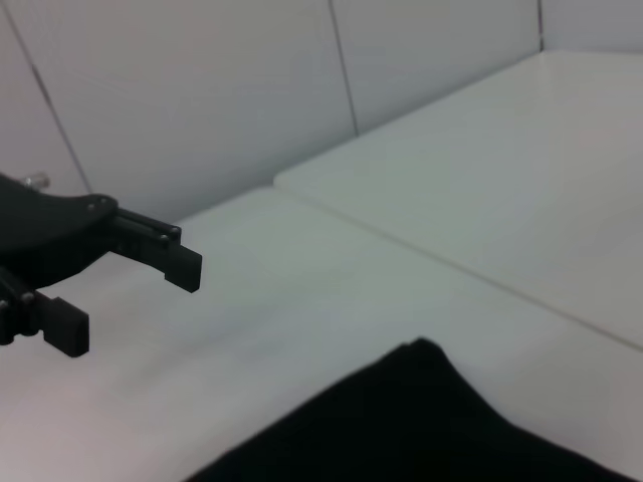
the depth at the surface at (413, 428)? Its depth is about 0.391 m.
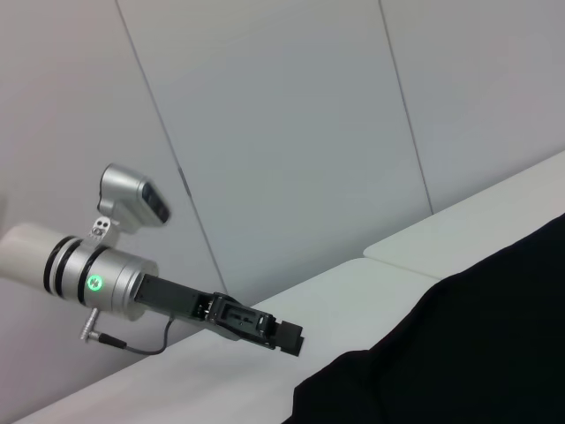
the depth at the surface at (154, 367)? Its depth is about 0.699 m.
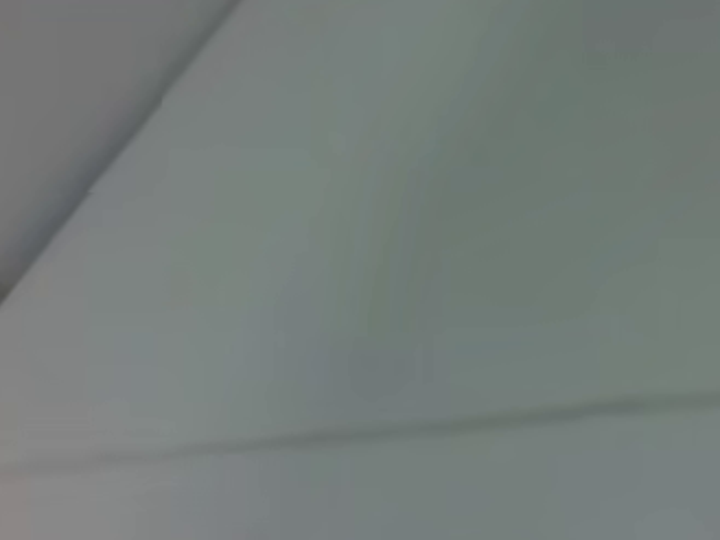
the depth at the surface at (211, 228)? Its depth is about 0.840 m.
